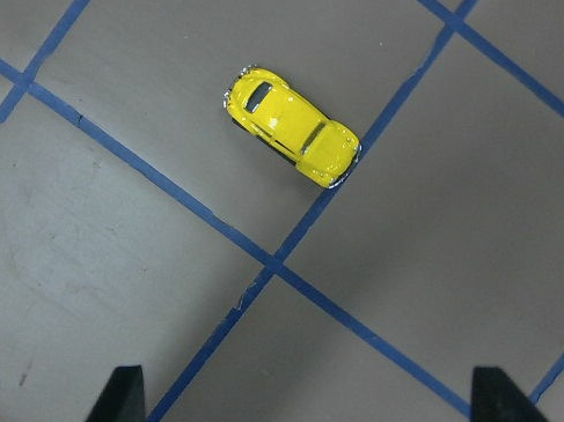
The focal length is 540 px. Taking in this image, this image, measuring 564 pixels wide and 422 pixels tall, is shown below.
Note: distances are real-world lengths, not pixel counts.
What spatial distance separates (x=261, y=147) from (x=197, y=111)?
0.057 m

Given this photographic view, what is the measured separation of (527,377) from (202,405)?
27.0cm

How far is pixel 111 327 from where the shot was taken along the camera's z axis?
0.430m

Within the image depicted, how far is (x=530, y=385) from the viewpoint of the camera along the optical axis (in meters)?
0.461

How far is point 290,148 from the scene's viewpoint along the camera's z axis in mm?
395

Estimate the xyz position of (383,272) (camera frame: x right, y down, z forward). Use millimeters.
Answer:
(82, 50, 442)

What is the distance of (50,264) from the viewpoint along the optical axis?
0.420 metres

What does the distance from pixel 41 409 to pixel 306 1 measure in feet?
1.275

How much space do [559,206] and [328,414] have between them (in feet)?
0.835

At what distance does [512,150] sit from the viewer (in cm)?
43.8

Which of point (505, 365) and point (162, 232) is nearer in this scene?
point (162, 232)

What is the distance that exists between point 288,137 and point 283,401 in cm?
21.8

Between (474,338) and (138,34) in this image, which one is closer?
(138,34)

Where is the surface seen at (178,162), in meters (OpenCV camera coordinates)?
(-0.081, -0.038, 0.420)

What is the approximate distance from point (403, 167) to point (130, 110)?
0.221m

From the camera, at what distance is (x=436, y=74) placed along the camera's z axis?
16.81 inches

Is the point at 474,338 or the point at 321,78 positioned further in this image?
the point at 474,338

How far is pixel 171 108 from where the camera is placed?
41.5 centimetres

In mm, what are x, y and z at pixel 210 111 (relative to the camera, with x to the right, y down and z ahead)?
(-56, -78, 418)

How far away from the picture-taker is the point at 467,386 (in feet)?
1.499

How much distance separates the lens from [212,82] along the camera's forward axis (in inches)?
16.35
